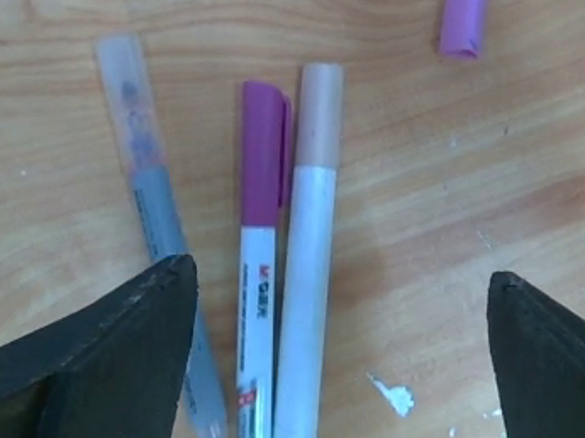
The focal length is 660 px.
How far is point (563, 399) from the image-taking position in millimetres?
91

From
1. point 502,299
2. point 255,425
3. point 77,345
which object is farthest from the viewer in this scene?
point 255,425

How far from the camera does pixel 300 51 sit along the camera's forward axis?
0.658ft

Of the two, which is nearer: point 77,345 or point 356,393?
point 77,345

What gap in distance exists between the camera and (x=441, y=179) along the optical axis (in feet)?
0.67

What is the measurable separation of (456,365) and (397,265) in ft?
0.12

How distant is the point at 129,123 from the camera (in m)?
0.19

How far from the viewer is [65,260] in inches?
7.87

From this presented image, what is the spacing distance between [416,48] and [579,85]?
54mm

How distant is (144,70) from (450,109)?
0.303 feet

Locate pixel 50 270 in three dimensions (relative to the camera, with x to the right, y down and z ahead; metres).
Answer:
(-0.071, 0.015, 0.200)

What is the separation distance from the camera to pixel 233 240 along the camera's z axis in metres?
0.20

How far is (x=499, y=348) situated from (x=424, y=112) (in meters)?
0.09

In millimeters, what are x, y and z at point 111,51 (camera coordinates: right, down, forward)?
(-51, -48, 191)

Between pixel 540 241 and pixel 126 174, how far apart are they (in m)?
0.13

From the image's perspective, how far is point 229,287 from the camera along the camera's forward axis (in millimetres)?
202

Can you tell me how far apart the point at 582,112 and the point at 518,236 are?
4.5cm

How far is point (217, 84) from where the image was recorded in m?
0.20

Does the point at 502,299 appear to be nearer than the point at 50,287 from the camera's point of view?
Yes

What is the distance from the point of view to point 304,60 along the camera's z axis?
0.658ft

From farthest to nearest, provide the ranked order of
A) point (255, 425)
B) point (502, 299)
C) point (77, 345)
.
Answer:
point (255, 425)
point (502, 299)
point (77, 345)

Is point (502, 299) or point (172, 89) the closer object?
point (502, 299)

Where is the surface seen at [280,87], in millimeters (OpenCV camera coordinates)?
(-3, -40, 201)
